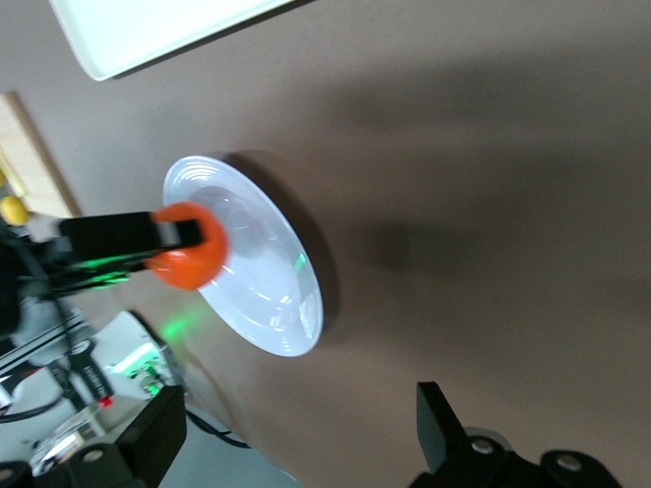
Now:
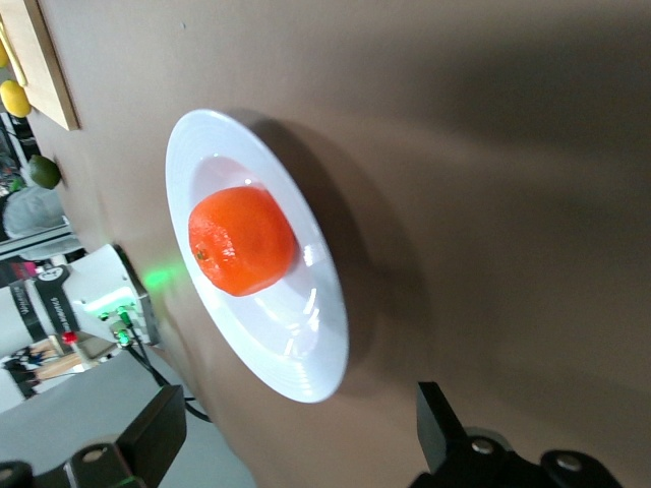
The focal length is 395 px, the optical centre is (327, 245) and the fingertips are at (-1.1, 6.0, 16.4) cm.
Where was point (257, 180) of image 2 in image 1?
[233, 193]
